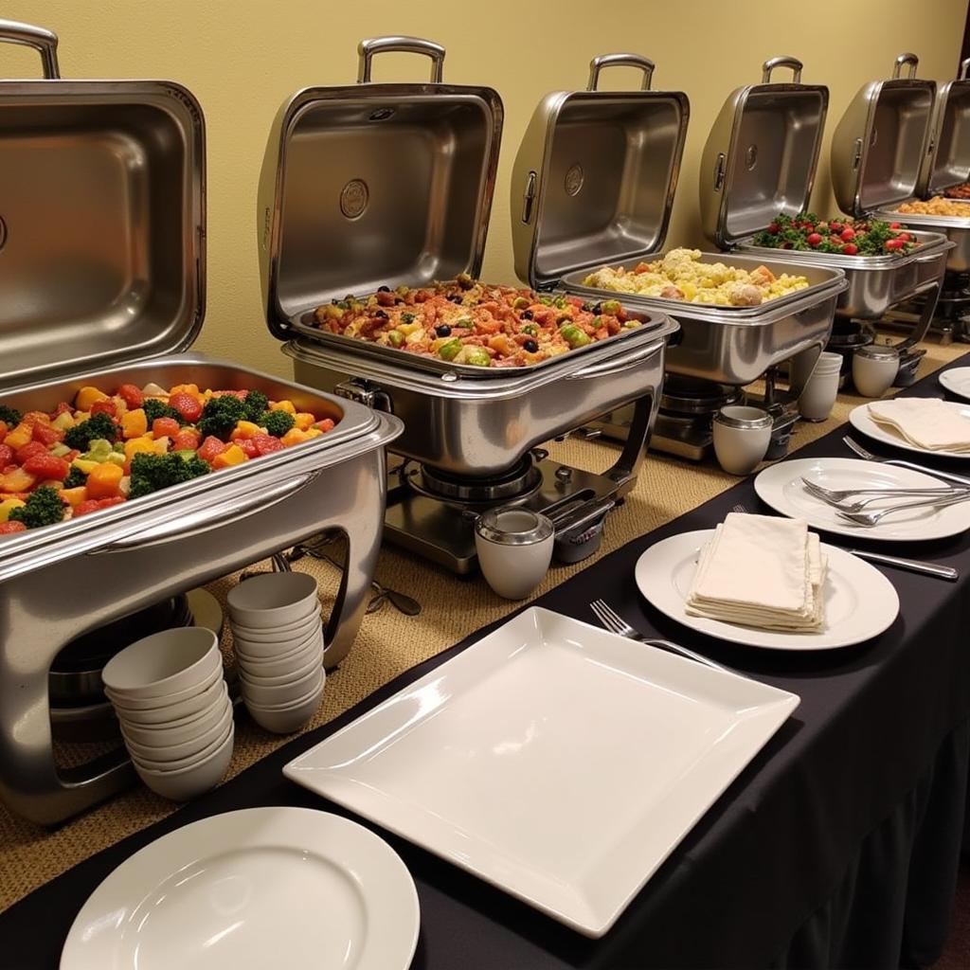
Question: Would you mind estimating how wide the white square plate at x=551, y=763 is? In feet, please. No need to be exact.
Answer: 1 foot

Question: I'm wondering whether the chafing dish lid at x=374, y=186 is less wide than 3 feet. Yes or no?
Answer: yes

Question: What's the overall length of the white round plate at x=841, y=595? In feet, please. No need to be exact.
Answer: 1 foot

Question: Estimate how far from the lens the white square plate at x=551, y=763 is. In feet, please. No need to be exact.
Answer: 4 feet

